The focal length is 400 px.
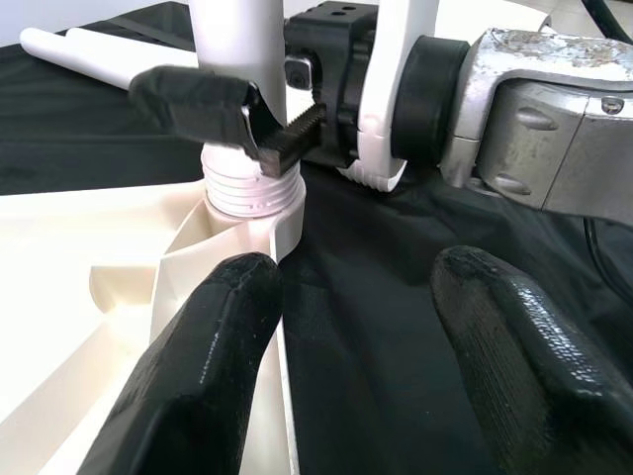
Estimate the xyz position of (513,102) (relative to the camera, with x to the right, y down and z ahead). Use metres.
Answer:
(0.060, -0.041, 0.123)

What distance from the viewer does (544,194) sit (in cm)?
13.3

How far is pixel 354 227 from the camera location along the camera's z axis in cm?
28.2

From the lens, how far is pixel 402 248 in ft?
0.893

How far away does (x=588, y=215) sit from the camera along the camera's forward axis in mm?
132

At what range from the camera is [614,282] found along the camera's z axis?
25.9 centimetres

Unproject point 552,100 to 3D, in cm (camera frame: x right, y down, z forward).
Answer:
(6.8, -4.0, 11.7)

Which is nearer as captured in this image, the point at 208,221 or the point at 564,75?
the point at 564,75

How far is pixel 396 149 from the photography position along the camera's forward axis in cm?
15.4

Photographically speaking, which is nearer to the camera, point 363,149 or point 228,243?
point 363,149

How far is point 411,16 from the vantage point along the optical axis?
13.7cm

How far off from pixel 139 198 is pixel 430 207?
19.4cm

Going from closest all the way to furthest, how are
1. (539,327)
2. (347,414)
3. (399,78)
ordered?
(539,327) → (399,78) → (347,414)

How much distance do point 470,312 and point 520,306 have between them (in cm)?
1.3

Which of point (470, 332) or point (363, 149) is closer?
point (470, 332)

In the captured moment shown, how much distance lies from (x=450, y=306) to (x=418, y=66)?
0.091m

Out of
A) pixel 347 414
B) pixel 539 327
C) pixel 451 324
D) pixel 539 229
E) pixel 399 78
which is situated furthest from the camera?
pixel 539 229

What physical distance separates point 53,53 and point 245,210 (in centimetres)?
32.7

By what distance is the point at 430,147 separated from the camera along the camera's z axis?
0.146 metres

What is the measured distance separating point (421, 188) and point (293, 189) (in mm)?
120

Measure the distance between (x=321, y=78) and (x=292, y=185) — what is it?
7.4cm

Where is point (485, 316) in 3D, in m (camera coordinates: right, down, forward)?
(0.030, 0.014, 0.072)

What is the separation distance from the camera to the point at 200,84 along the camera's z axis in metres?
0.139
